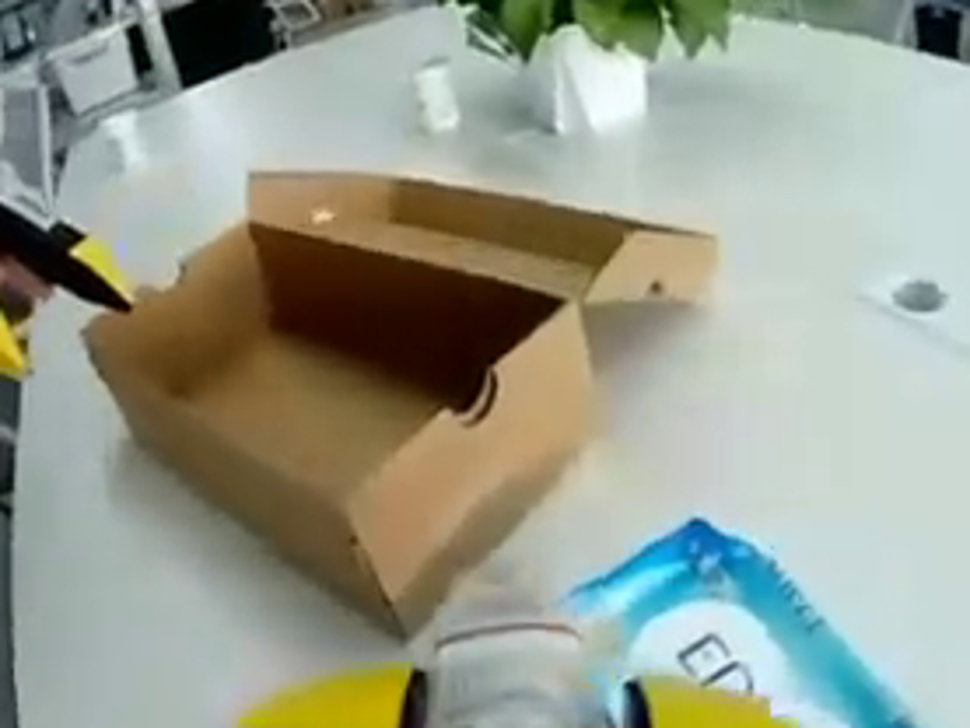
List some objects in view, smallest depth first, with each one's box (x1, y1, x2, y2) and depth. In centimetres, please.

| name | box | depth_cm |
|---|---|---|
| open cardboard box | [88, 175, 718, 634] | 47.2 |
| small white bottle | [413, 60, 462, 133] | 86.4 |
| small white bottle | [95, 108, 147, 172] | 109.3 |

